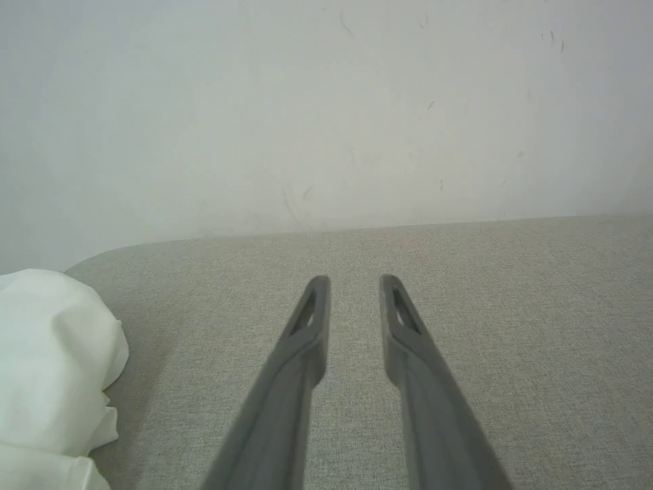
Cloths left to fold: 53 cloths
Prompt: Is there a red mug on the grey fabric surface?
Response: No, there isn't one.

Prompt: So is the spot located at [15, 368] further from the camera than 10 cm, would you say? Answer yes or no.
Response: yes

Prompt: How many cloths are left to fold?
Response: There are 53 cloths left to fold.

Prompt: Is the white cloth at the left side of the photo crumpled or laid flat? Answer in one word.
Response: Crumpled

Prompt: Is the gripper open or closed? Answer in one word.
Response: Open

